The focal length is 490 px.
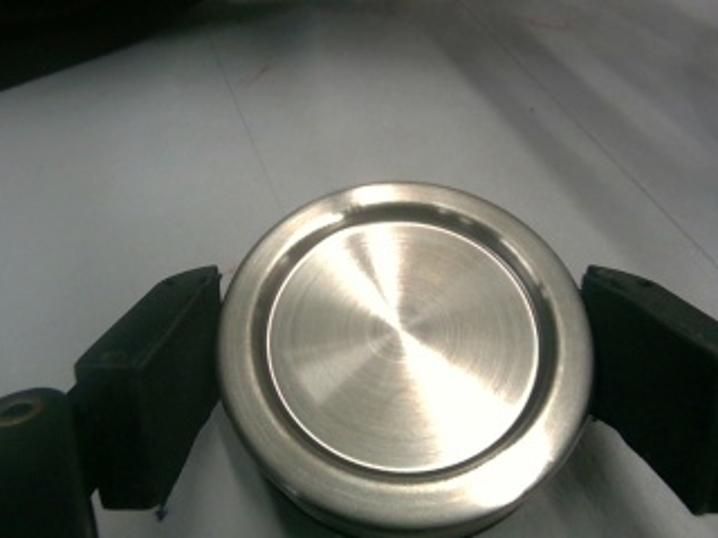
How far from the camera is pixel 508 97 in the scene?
0.503 ft

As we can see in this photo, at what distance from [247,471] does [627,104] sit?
148 millimetres

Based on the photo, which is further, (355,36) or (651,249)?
(355,36)

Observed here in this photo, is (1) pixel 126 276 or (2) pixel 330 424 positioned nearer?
(2) pixel 330 424

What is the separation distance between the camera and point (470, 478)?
0.223 ft

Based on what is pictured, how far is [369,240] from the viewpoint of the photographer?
3.61 inches

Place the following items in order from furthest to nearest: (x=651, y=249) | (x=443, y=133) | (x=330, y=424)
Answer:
(x=443, y=133) → (x=651, y=249) → (x=330, y=424)

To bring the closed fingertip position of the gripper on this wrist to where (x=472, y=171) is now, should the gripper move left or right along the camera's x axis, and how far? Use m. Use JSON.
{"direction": "right", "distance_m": 0.024}

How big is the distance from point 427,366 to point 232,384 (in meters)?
0.031

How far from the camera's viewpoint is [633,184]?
13.3 centimetres

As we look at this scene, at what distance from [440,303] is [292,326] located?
2.6 centimetres

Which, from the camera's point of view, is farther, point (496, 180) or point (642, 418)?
point (496, 180)

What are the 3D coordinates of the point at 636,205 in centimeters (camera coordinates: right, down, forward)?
(7.3, -1.7, 12.9)

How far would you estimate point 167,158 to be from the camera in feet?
0.478

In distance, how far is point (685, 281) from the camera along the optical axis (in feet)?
0.382

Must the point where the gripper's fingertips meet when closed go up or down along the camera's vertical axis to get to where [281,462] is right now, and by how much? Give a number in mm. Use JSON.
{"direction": "down", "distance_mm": 22}

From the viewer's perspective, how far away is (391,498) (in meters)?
0.072

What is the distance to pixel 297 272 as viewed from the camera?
0.291 ft

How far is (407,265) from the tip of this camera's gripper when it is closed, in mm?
25

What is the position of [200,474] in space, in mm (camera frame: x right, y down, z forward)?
(-32, 42, 99)

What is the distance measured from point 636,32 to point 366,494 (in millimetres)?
178

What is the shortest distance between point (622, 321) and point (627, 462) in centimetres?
3.5

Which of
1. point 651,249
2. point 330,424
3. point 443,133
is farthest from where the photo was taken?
point 443,133

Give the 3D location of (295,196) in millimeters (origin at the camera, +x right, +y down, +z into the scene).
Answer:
(-18, -20, 136)

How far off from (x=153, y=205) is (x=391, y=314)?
8.6 centimetres

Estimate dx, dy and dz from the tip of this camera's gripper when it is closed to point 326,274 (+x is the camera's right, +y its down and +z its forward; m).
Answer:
(-0.014, -0.005, -0.024)

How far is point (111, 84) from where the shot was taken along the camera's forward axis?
0.165m
